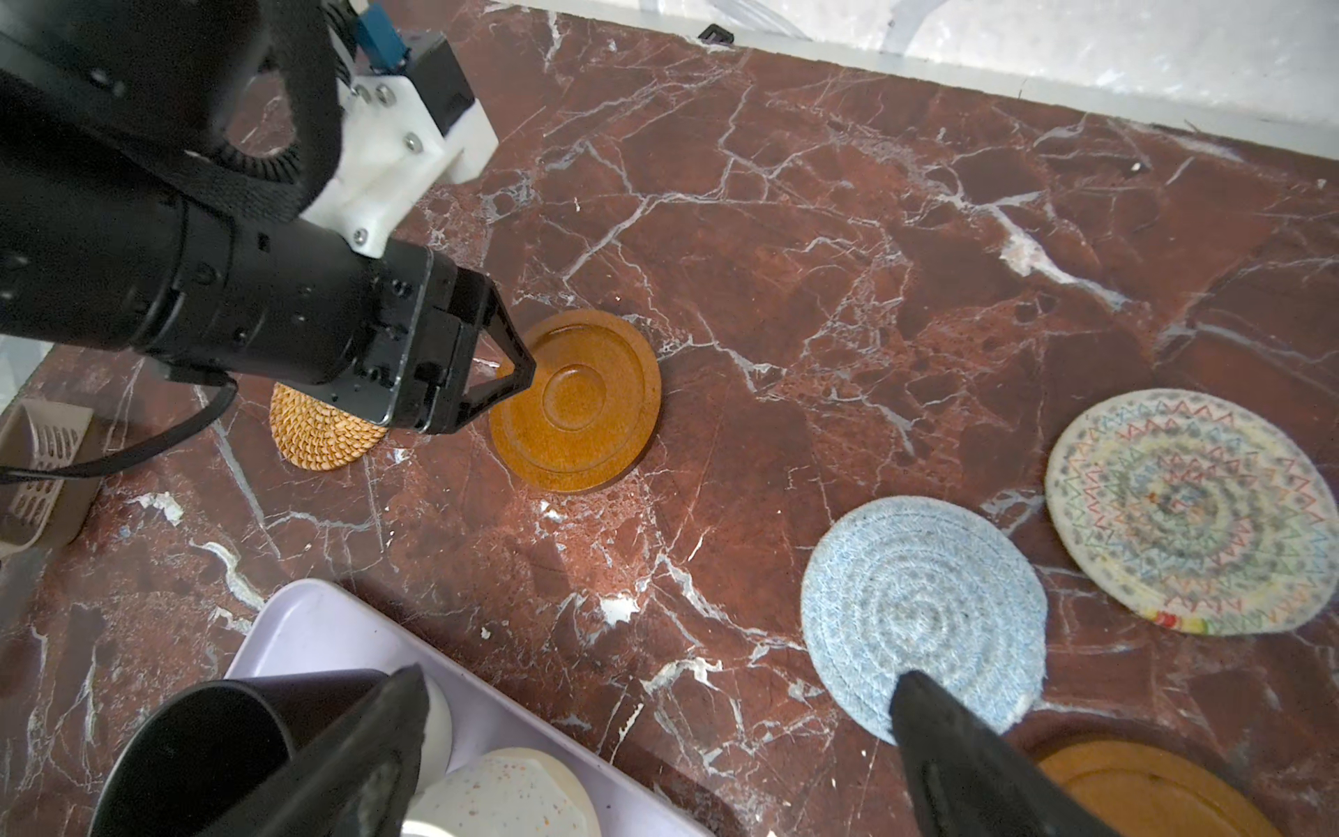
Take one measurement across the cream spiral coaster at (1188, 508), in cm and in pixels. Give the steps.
Actual span ≈ 10.4 cm
Edges: (1191, 391), (1191, 633)
Span in the image = 633 - 391 = 242 px
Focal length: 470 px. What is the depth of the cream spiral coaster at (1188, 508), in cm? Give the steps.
Depth = focal length * actual span / span in the image = 470 * 10.4 / 242 = 20.2 cm
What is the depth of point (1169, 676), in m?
0.204
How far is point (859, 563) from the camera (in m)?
0.234
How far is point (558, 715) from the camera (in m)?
0.248
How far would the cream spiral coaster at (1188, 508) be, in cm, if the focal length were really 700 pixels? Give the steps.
Depth = focal length * actual span / span in the image = 700 * 10.4 / 242 = 30.1 cm
